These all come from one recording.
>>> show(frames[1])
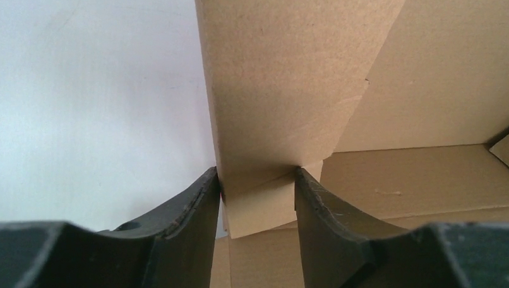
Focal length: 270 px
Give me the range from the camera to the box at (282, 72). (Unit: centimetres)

The camera sees the box at (282, 72) at a depth of 8.7 cm.

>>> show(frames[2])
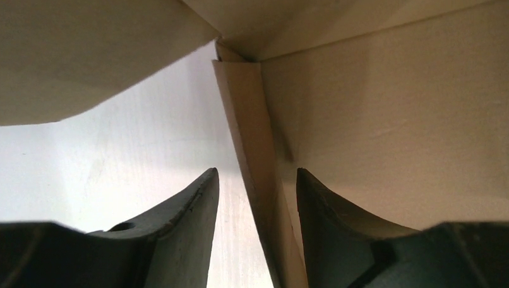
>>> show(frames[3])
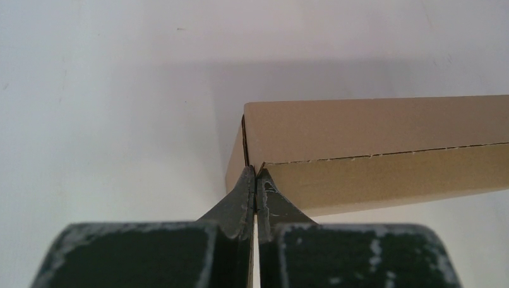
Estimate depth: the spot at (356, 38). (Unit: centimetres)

Judging by eye, the spot at (356, 38) is 43.0 cm from the camera.

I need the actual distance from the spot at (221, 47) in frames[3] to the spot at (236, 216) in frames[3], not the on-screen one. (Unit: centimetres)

The actual distance between the spot at (221, 47) in frames[3] and the spot at (236, 216) in frames[3] is close to 34.5 cm.

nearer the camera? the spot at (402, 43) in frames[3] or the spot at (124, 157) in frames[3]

Comparing the spot at (402, 43) in frames[3] with the spot at (124, 157) in frames[3], the nearer to the camera is the spot at (124, 157) in frames[3].

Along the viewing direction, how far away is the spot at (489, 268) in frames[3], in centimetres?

The spot at (489, 268) in frames[3] lies at roughly 35.0 cm from the camera.

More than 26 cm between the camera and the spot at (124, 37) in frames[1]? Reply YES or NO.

NO

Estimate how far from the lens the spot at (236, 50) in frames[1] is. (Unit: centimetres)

The estimated depth of the spot at (236, 50) in frames[1] from the camera is 7.7 cm.

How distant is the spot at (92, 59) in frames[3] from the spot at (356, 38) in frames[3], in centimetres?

Going straight from the spot at (356, 38) in frames[3] to the spot at (92, 59) in frames[3] covers 38.7 cm.

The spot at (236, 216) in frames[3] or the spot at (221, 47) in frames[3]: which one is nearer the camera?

Between the spot at (236, 216) in frames[3] and the spot at (221, 47) in frames[3], the one closer to the camera is the spot at (236, 216) in frames[3].

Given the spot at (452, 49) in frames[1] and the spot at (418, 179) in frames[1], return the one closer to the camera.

Checking the spot at (452, 49) in frames[1] against the spot at (418, 179) in frames[1], the one with less depth is the spot at (452, 49) in frames[1].

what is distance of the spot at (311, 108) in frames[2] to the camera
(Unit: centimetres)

The spot at (311, 108) in frames[2] has a depth from the camera of 14.7 cm.

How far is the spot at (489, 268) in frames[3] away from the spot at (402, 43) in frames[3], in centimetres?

In the real scene, the spot at (489, 268) in frames[3] and the spot at (402, 43) in frames[3] are separated by 35.0 cm, point to point.

